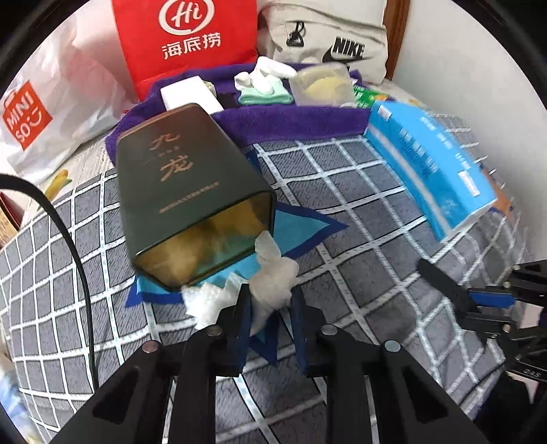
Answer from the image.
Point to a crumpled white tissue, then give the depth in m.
(270, 290), 0.108 meters
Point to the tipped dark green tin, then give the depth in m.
(191, 191), 0.093 meters
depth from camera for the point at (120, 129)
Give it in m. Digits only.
0.149
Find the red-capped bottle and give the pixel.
No red-capped bottle in view
